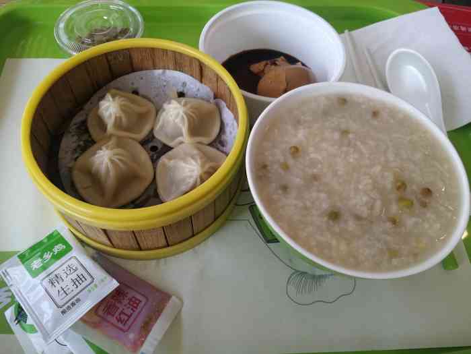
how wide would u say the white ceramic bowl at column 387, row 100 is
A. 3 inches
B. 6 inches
B.
